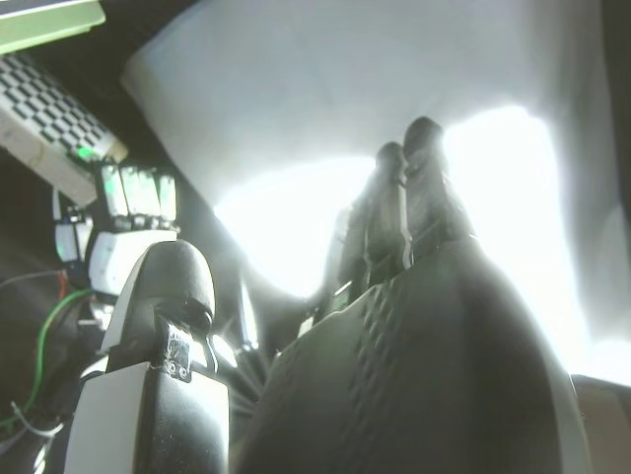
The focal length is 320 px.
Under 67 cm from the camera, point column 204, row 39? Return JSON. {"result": true}
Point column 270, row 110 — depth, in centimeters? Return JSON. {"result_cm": 36.7}
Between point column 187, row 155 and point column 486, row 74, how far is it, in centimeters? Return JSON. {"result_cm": 41.1}
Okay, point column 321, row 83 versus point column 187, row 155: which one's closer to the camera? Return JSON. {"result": "point column 321, row 83"}
